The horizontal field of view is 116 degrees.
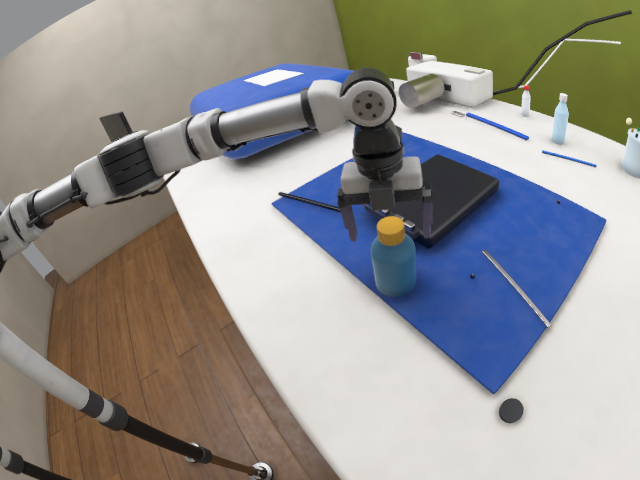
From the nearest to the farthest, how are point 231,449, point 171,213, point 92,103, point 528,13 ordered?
point 231,449 → point 528,13 → point 92,103 → point 171,213

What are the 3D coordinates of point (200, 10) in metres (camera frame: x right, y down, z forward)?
(-0.937, -1.800, 1.905)

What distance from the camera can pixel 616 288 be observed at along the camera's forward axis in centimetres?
44.7

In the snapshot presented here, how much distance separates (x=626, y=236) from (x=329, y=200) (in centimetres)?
81.3

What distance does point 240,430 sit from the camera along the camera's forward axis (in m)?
1.137

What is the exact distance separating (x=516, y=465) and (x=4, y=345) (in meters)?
0.762

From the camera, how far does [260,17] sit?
219.1 centimetres

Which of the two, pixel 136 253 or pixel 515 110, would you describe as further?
pixel 136 253

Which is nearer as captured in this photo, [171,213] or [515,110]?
[515,110]

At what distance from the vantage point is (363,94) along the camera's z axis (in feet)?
1.068

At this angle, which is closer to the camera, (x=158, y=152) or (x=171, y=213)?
(x=158, y=152)

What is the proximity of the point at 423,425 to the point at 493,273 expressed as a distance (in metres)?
0.325

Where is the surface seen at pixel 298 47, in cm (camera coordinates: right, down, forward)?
(-19.6, -175.4, 251.7)

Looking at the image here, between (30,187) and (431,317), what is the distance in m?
2.830

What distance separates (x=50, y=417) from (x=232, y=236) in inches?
74.37

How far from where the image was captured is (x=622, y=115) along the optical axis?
1.065m

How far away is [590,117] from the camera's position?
125.8cm

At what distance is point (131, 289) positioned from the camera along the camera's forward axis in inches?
78.20

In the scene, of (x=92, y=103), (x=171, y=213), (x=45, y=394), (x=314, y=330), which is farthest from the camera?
(x=171, y=213)

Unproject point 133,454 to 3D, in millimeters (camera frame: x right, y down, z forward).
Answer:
(-891, 1025, 1083)

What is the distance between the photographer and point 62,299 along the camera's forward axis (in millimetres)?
2120

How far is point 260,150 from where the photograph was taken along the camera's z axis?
117.2cm

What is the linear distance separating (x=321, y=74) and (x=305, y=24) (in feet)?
5.651
